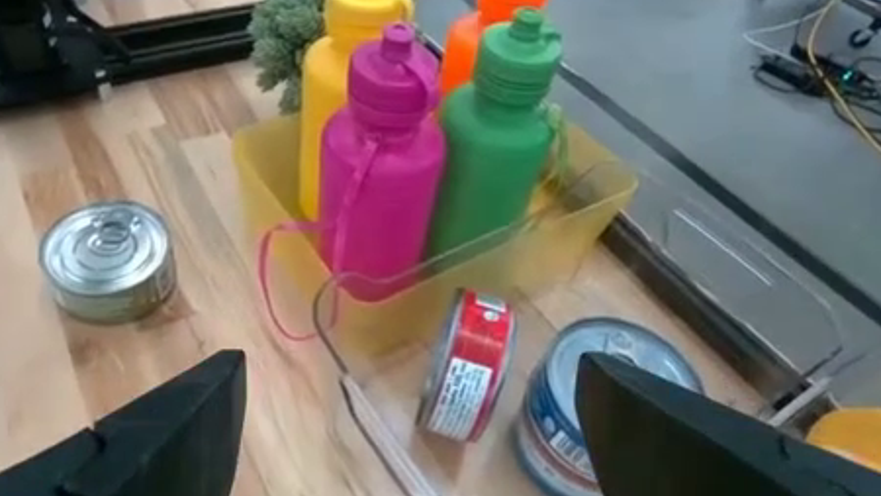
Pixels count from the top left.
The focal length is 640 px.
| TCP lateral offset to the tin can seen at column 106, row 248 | Left: 17.5 centimetres |
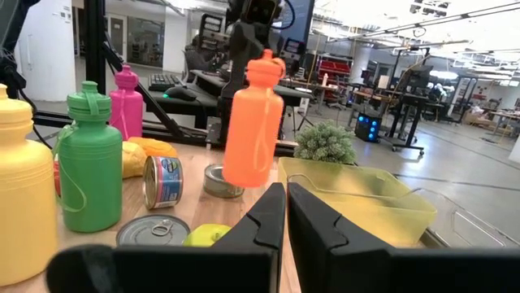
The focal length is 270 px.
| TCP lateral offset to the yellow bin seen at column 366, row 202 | Right: 15.7 centimetres |
